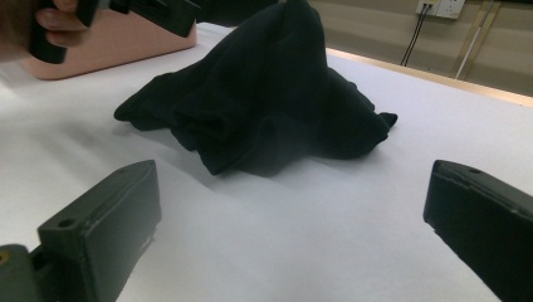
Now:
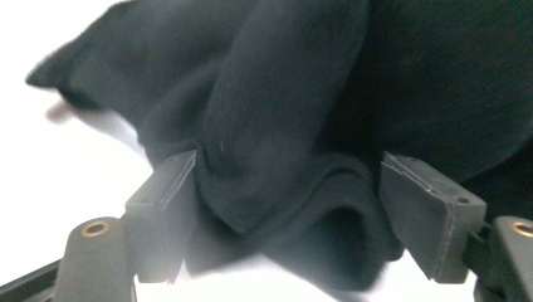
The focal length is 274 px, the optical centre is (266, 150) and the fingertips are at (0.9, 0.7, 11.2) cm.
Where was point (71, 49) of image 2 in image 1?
[133, 98]
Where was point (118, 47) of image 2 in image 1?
[161, 93]
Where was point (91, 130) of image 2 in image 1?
[145, 140]
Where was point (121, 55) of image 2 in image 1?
[162, 97]
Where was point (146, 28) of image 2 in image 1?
[175, 82]
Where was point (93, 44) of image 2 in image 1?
[146, 95]
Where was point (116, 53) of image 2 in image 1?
[159, 96]
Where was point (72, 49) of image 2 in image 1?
[134, 98]
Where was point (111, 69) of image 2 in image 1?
[157, 104]
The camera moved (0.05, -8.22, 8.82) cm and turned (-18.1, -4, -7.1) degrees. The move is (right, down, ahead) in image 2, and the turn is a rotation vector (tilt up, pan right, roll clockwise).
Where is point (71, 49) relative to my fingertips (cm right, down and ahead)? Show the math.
Same point in image 1: (133, 98)
Lens distortion: small
Corrected for the turn = (133, 98) rotated by (18.1, 4, 7.1) degrees = (154, -15)
Shift in x = 154 - 71 = 83 px
Pixels from centre = 154 - 266 = -112 px
Depth = (focal length * move right - pixels from centre * move ahead) / shift = (274 * 0.05 - (-112) * 8.82) / 83 = (13.7 - (-987.84)) / 83 = 1001.54 / 83 = 12.1 cm
Right of the camera = (x - centre x) * depth / focal length = (71 - 266) * 12.1 / 274 = -8.6 cm
Down from the camera = (y - centre y) * depth / focal length = (49 - 150) * 12.1 / 274 = -4.5 cm
Offset = (right, down, depth) - fingertips = (-8.6, -4.5, 12.1) - (0.9, 0.7, 11.2) = (-9.5, -5.2, 0.9) cm
Between the fingers? no
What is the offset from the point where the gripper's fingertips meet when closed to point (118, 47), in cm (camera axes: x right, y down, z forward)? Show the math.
Same point in image 1: (161, 93)
Lens distortion: small
Corrected for the turn = (161, 93) rotated by (18.1, 4, 7.1) degrees = (184, -18)
Shift in x = 184 - 118 = 66 px
Pixels from centre = 184 - 266 = -82 px
Depth = (focal length * move right - pixels from centre * move ahead) / shift = (274 * 0.05 - (-82) * 8.82) / 66 = (13.7 - (-723.24)) / 66 = 736.94 / 66 = 11.2 cm
Right of the camera = (x - centre x) * depth / focal length = (118 - 266) * 11.2 / 274 = -6.0 cm
Down from the camera = (y - centre y) * depth / focal length = (47 - 150) * 11.2 / 274 = -4.2 cm
Offset = (right, down, depth) - fingertips = (-6.0, -4.2, 11.2) - (0.9, 0.7, 11.2) = (-6.9, -4.9, 0.0) cm
Between the fingers? no
